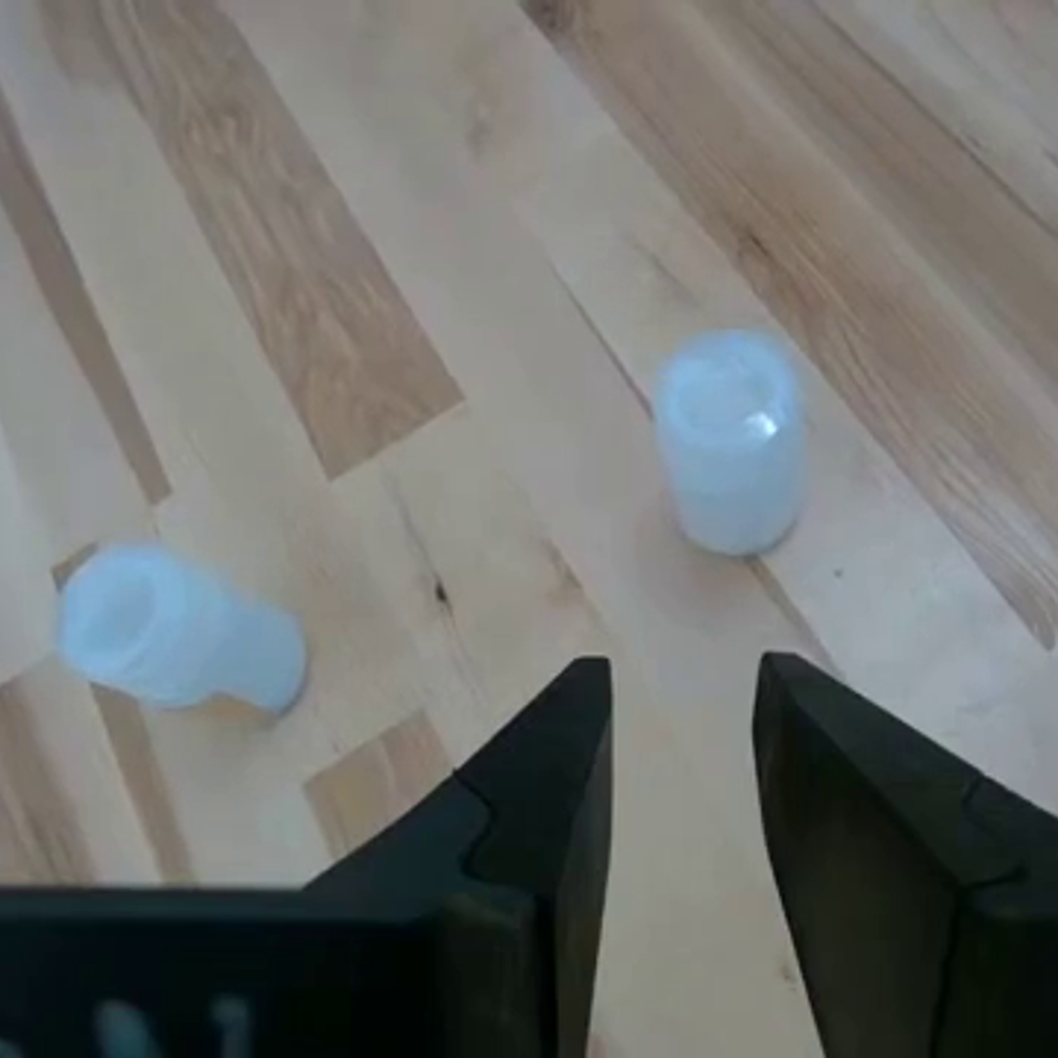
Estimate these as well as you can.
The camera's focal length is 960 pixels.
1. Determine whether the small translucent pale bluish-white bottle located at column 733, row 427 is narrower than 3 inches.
yes
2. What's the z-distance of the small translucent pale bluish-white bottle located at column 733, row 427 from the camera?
7.9 inches
